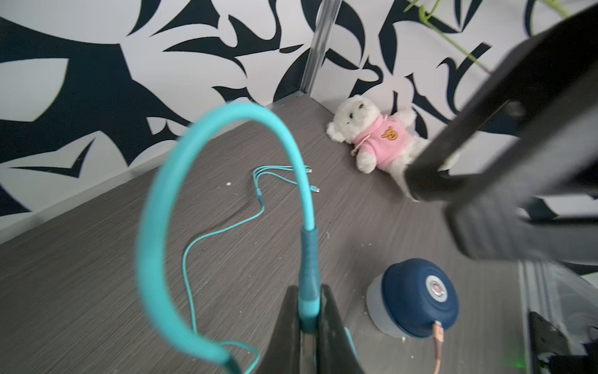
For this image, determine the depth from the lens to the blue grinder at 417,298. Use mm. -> Roughly 260mm.
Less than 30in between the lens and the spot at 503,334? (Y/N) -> Y.
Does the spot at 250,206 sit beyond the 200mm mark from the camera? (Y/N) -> Y.
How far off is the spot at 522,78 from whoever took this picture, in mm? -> The depth is 81mm.
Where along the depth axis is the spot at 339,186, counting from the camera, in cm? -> Approximately 49.0cm.
